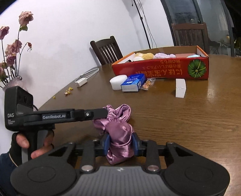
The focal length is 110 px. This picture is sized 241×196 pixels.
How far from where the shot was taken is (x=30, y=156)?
4.99 inches

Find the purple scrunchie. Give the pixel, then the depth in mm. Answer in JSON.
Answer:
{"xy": [119, 129], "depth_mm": 133}

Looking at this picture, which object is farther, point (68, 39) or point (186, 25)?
point (186, 25)

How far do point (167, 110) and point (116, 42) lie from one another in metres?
1.189

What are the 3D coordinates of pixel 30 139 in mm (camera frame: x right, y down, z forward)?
(-150, 50, 135)

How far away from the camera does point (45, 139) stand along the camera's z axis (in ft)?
0.490

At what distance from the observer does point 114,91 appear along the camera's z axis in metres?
0.368

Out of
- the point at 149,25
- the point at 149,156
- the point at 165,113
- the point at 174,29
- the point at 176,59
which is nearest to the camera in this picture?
the point at 149,156

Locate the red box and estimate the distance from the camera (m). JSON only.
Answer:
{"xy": [162, 70], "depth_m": 0.311}

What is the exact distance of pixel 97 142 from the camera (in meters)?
0.102

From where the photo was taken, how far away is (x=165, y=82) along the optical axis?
31.1cm

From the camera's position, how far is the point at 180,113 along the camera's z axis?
19.7 cm

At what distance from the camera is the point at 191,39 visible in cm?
97.3

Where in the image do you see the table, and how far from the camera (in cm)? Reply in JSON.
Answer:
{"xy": [181, 117], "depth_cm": 18.9}

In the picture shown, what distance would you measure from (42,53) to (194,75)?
83.0 centimetres

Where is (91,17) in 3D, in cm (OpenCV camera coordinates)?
(-30.4, -92.3, 81.9)

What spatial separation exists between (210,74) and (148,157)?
36.8cm

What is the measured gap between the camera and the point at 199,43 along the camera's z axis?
0.969 m

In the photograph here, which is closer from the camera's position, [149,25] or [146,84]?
[146,84]

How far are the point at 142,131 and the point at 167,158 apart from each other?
117mm
